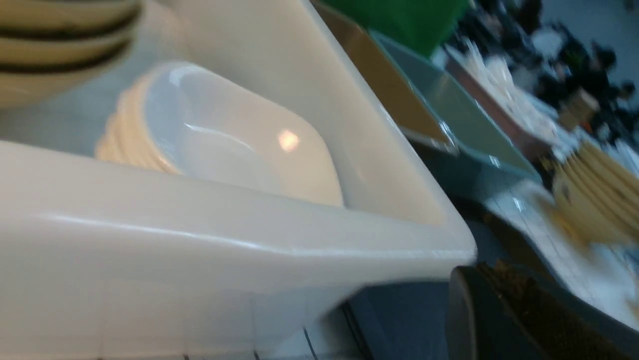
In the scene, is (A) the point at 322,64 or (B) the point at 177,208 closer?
(B) the point at 177,208

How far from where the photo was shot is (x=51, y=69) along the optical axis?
9.42 inches

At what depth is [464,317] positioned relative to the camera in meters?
0.103

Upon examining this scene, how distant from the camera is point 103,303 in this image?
0.558ft

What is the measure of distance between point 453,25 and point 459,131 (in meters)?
0.198

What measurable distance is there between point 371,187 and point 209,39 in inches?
11.36

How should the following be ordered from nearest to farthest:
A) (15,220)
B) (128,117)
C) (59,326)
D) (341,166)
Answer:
(15,220), (59,326), (128,117), (341,166)

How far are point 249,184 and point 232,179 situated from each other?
11 millimetres

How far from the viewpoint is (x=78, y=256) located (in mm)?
130

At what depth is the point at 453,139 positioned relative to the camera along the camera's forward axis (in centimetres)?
59.5

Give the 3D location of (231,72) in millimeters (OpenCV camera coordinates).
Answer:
(-86, -108, 431)

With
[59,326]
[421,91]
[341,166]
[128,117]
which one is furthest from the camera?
[421,91]

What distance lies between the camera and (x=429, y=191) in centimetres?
25.7

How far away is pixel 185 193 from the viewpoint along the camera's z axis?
150 mm

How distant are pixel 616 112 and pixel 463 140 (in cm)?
298.4

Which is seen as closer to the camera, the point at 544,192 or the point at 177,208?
the point at 177,208

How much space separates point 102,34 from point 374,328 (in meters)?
0.265

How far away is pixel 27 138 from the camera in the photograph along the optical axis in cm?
31.1

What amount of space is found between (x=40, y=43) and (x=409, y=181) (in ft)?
0.667

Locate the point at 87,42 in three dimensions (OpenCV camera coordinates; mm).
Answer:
(-123, -75, 238)

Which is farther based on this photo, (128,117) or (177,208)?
(128,117)

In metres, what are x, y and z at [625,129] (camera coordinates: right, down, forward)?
(2.090, -0.385, 3.113)

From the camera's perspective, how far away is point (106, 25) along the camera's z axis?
25.0cm
